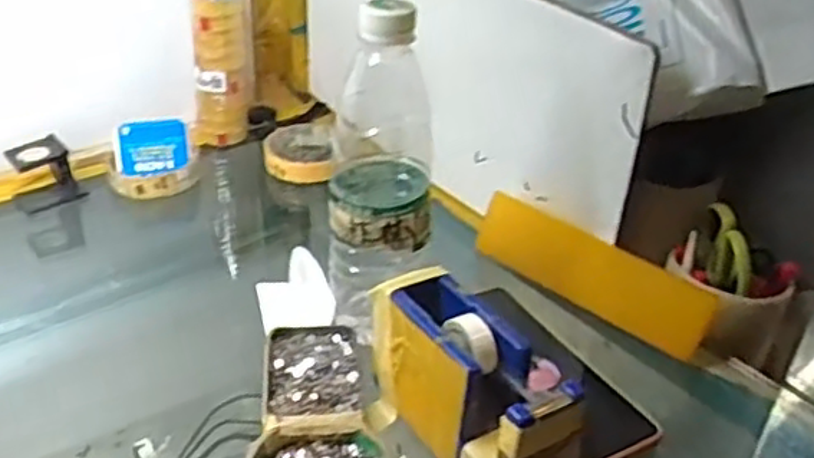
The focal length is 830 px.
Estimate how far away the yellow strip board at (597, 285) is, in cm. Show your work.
Edges: (484, 215), (708, 331)
Physical size ≈ 18.4 cm
Size in the image = √((708 − 484)² + (331 − 215)²) = 252 px
Distance from the camera = focal length × physical size / size in the image = 830 × 18.4 / 252 = 60.6 cm
